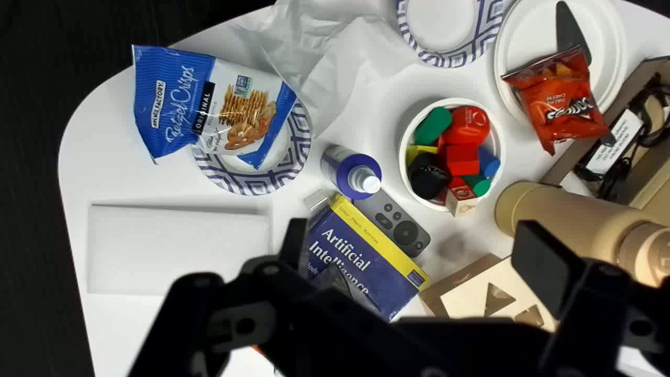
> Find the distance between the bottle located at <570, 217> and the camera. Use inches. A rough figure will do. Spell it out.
nineteen inches
